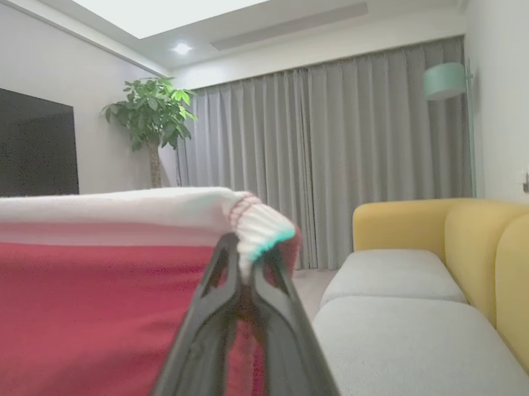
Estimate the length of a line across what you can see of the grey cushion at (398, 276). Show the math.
Actual size ≈ 52.4 cm
Edges: (334, 278), (450, 275)
Size in pixels = √((450 − 334)² + (278 − 275)²) = 116 px
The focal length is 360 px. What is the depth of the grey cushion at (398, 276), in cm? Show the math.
Distance = focal length × actual size ÷ size in pixels = 360 × 52.4 ÷ 116 = 162.6 cm
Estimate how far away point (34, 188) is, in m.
2.407
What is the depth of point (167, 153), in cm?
401.3
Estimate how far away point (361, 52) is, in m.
3.314
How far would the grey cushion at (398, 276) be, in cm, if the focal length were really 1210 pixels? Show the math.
Distance = focal length × actual size ÷ size in pixels = 1210 × 52.4 ÷ 116 = 546.6 cm
